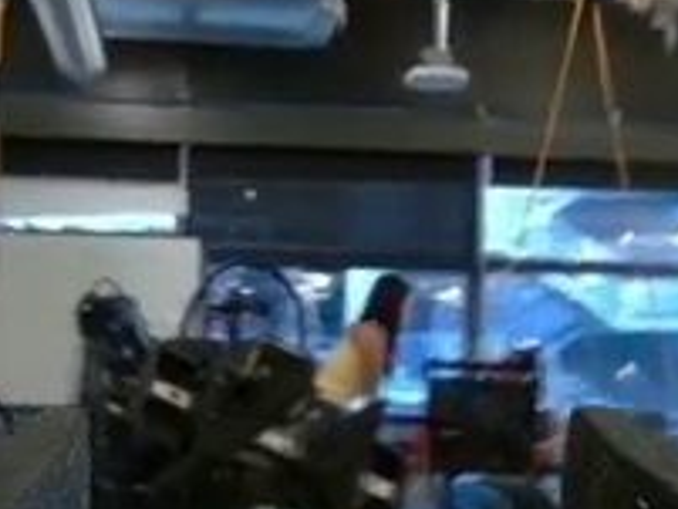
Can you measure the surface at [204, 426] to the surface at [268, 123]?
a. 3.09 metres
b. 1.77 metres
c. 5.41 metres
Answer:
a
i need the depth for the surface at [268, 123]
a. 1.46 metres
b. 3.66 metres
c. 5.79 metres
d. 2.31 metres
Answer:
b
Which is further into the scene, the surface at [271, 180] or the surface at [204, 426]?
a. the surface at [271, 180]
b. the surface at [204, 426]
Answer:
a
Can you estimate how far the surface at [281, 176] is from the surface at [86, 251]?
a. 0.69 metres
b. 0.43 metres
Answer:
a
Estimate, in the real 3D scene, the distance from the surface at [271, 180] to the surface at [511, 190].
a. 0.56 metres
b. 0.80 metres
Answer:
b
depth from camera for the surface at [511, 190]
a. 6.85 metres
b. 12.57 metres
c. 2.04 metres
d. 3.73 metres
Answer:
d
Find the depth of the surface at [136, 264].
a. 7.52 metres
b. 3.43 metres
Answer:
b
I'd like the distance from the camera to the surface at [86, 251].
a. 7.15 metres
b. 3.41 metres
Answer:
b
